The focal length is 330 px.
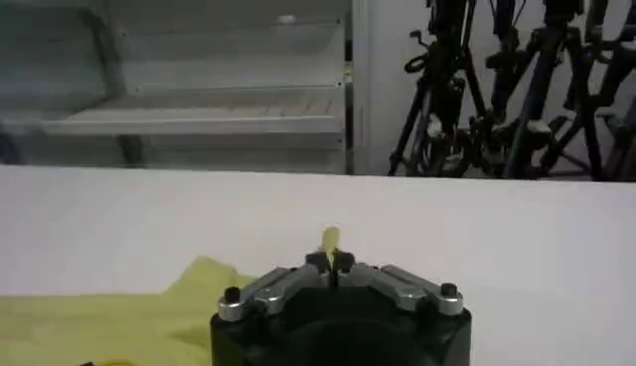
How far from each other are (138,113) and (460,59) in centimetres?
91.7

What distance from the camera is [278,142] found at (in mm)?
1245

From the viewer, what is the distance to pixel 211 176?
40.1 centimetres

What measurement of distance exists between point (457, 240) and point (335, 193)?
13.0 centimetres

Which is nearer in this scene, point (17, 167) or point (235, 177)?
point (235, 177)

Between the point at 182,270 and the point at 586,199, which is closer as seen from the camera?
the point at 182,270

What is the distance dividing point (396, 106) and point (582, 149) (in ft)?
2.132

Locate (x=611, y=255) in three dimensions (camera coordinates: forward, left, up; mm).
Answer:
(247, -220, -50)

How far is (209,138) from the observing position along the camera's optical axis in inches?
50.58

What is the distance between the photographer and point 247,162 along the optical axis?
1.302 metres

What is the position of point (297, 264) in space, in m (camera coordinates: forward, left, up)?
(0.255, 0.019, -0.058)

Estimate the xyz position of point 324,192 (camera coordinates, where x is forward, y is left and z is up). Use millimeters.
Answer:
(351, -3, -3)

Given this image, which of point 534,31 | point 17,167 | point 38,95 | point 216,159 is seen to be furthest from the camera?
point 216,159

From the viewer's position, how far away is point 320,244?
275 mm

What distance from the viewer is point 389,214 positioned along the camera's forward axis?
0.308 m

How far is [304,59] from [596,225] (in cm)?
100.8

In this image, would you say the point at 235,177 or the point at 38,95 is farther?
the point at 38,95

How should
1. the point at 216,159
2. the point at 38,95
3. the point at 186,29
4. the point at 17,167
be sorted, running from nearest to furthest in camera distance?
the point at 17,167
the point at 38,95
the point at 186,29
the point at 216,159

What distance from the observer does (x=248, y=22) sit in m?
1.093

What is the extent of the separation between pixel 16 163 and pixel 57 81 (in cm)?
28.7

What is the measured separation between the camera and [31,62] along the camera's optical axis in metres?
0.950

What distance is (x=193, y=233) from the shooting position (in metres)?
0.299

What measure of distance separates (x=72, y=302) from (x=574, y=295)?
34.6 centimetres
